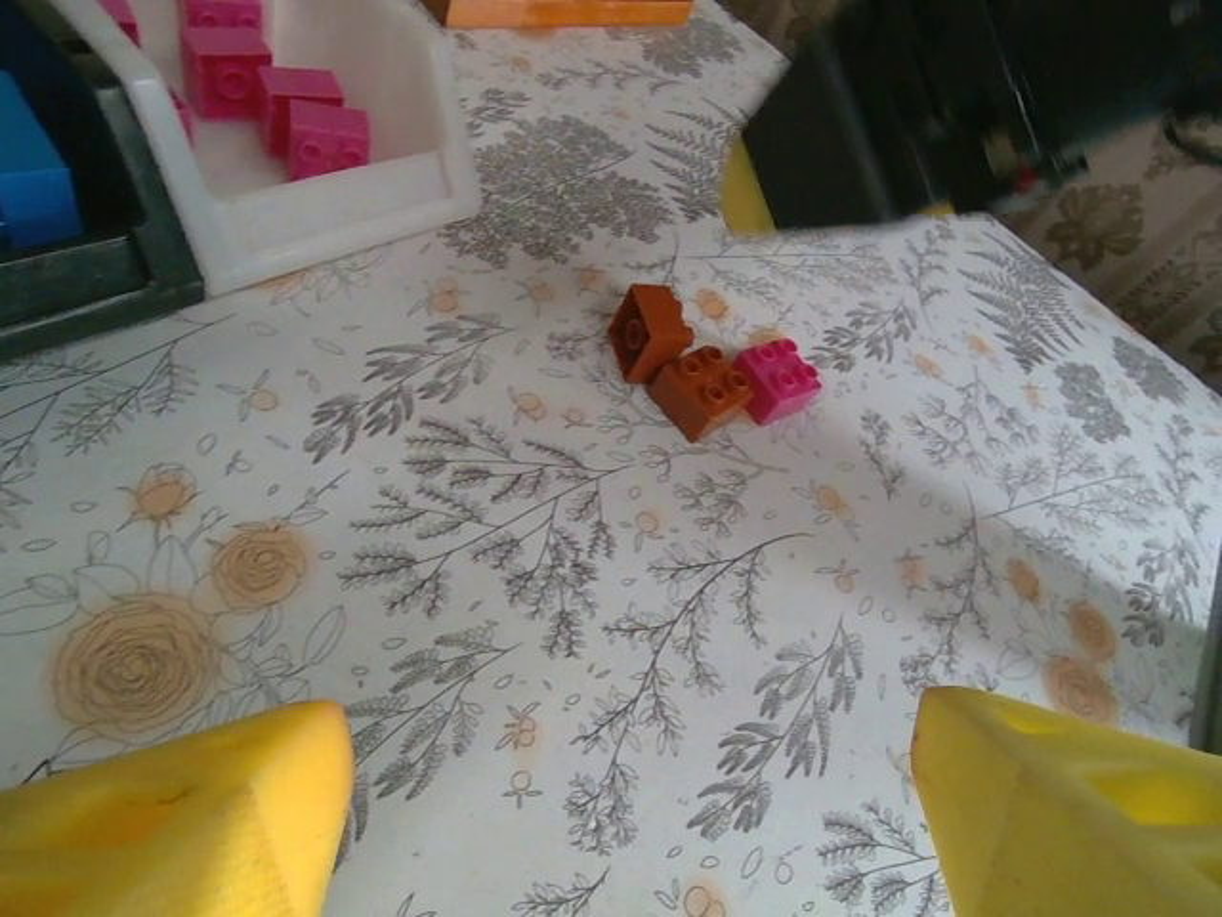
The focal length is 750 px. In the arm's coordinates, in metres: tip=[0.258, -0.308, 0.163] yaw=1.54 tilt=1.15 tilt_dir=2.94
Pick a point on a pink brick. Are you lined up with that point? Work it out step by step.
Pink brick: at (778, 377)
Going straight down, the gripper lands at: (450, 900)
Gap right in the picture ≈ 0.114 m
Gap up in the picture ≈ 0.205 m
Picture right, in the arm's axes = (cos(yaw), sin(yaw)) = (cos(1.54), sin(1.54)) = (0.031, 1.000)
Picture up, in the arm's axes = (-sin(yaw), cos(yaw)) = (-1.000, 0.031)
Move = gap right * picture right + gap up * picture up = 0.114 * (0.031, 1.000) + 0.205 * (-1.000, 0.031) = (-0.201, 0.120) m
Goal = tip + move = (0.258, -0.308) + (-0.201, 0.120) = (0.057, -0.188) m
Length of the move = sqrt((-0.201)^2 + 0.120^2) = 0.234 m
Lined up (within 0.02 m)? 0.234 >= 0.02, so no
